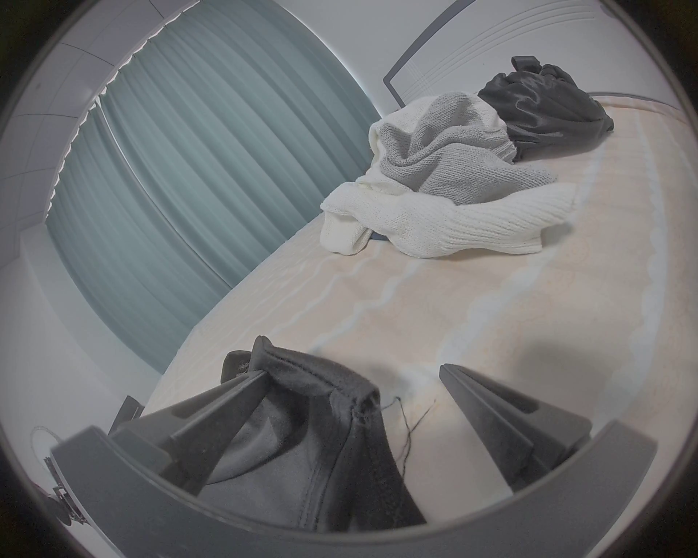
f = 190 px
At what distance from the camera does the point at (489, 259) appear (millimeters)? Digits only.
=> 110
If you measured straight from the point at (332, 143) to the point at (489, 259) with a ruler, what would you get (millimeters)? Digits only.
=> 1425
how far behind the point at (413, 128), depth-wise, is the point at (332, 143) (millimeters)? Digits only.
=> 987
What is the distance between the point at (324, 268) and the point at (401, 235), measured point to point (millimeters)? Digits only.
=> 148
